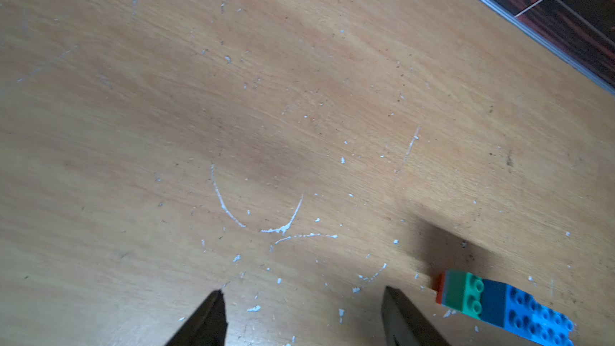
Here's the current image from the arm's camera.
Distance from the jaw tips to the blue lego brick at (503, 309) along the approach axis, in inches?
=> 2.7
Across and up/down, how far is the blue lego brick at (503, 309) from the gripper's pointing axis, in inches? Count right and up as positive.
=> 6.9, -4.4
